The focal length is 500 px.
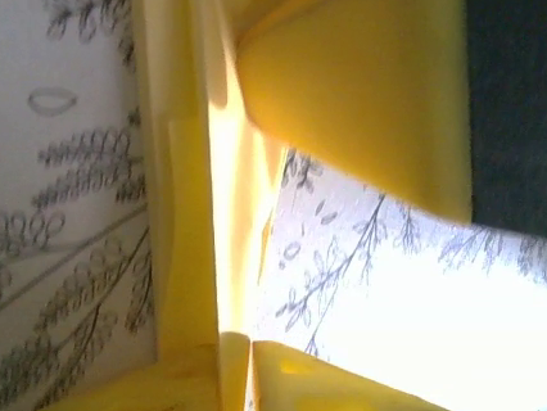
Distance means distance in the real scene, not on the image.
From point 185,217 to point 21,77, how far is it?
0.034 metres

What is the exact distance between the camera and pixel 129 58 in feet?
0.258

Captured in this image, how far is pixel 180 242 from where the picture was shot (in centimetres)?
8.6

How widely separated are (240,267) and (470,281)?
114mm

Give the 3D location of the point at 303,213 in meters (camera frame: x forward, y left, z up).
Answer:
(0.114, -0.007, -0.002)

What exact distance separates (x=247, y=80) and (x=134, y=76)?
0.019 metres

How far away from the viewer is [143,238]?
8.4 centimetres

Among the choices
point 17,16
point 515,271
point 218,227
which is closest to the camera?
point 17,16

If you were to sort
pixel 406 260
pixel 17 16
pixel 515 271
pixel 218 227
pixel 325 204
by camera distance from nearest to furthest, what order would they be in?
pixel 17 16 < pixel 218 227 < pixel 325 204 < pixel 406 260 < pixel 515 271

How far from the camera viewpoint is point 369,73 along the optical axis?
6.4 centimetres

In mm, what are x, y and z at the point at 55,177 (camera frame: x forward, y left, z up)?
(72, 32, 4)

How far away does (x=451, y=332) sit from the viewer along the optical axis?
174 mm

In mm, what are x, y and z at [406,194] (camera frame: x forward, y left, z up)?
(69, -18, 2)

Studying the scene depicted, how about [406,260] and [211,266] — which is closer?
[211,266]

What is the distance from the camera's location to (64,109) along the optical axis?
2.83 inches

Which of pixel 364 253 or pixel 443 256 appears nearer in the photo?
pixel 364 253

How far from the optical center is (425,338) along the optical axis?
0.161 meters

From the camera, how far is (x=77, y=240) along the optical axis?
2.97 inches

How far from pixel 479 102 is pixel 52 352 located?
6.9cm

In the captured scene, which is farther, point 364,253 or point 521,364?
point 521,364

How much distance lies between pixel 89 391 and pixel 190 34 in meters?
0.061

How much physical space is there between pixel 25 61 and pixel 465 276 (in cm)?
15.6

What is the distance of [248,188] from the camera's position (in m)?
0.094
